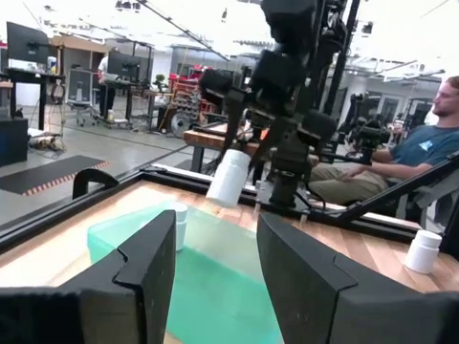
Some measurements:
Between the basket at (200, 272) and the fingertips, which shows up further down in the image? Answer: the basket at (200, 272)
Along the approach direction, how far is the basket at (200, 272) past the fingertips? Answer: 0.290 metres
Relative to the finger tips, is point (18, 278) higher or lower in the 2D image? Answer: lower
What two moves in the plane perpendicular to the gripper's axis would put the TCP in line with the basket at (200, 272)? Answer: right 0.001 metres; down 0.242 metres
